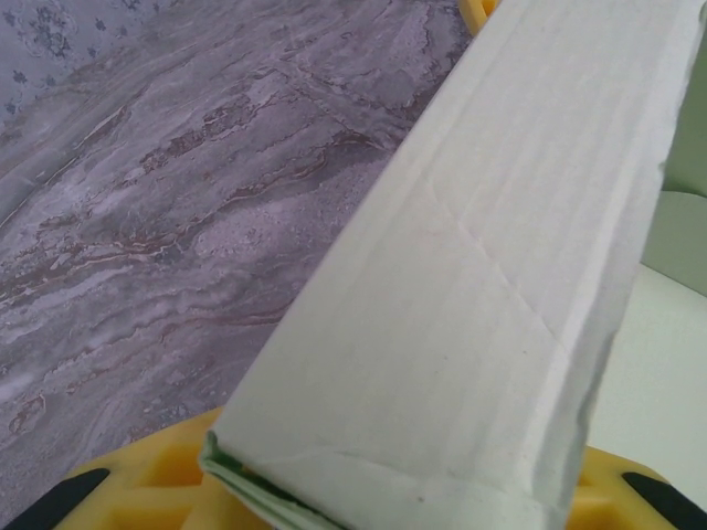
Looking through the camera, the point at <181, 162> is about 365 mm away.
By my estimate, the point at <159, 137> is 389 mm from the camera.
Between the point at <16, 284> and the point at <399, 124>, the one that lies farther from the camera is the point at <399, 124>.
The point at <201, 163> sits 362 mm from the camera.
From the viewpoint of this photo, the point at <139, 130> is 398 mm away.
From the lens, the point at <371, 151> is about 351 mm away.
Measured in 3D, the distance from the point at <201, 163> to the point at <399, 124> is 170 mm.
